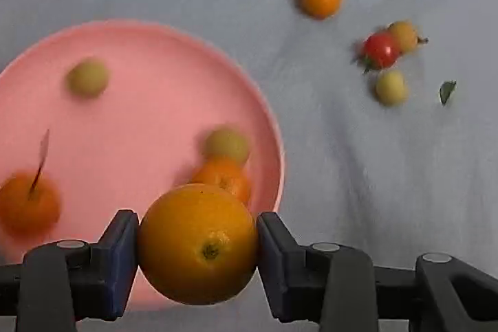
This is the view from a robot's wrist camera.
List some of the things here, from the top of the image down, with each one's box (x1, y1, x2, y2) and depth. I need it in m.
- green-yellow round fruit: [66, 58, 109, 99]; 0.341 m
- green-yellow round fruit: [374, 69, 409, 107]; 0.389 m
- green-yellow round fruit: [203, 126, 250, 167]; 0.329 m

